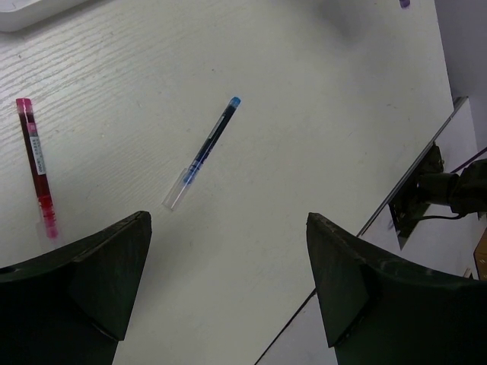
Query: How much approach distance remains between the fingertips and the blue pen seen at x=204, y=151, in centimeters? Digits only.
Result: 14.6
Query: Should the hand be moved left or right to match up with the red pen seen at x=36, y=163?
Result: left
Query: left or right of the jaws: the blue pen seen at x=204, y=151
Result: left
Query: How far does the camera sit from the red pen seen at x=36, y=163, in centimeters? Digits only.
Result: 23.1
